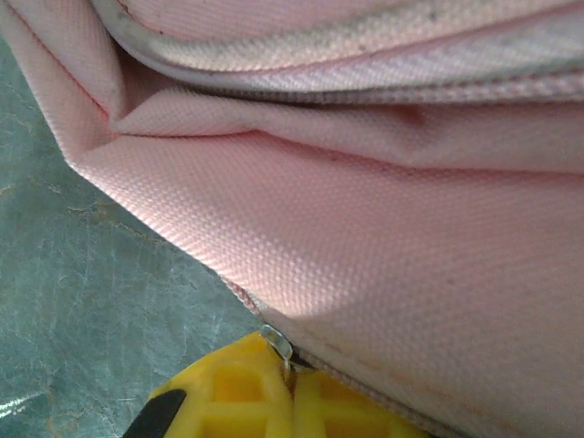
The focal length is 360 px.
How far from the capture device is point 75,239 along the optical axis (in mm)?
162

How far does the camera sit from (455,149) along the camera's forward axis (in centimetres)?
6.4

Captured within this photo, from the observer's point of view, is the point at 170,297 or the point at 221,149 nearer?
the point at 221,149

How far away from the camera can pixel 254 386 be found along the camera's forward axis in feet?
0.22

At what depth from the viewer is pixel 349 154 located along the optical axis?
0.07 m

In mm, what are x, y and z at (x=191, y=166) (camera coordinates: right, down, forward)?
(-22, -10, 73)

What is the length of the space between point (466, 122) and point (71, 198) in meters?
0.17

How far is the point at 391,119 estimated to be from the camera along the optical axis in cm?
6.9

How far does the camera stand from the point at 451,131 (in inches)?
2.55

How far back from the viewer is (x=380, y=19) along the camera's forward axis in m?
0.06

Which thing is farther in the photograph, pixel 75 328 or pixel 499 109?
pixel 75 328

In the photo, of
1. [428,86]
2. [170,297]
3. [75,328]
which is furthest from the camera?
[75,328]

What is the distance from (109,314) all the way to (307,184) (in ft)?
0.38

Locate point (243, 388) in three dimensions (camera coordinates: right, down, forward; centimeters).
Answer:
(-1.0, 3.4, 7.0)

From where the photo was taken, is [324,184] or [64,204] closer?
[324,184]

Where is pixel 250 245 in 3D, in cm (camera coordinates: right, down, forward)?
(-0.8, 0.5, 6.3)

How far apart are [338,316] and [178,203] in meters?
0.04

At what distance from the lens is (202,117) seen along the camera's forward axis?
7.9 centimetres

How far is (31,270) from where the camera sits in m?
0.18

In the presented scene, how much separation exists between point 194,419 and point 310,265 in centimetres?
3.0

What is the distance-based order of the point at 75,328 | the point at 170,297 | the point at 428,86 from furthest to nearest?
1. the point at 75,328
2. the point at 170,297
3. the point at 428,86

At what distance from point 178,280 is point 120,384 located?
52mm
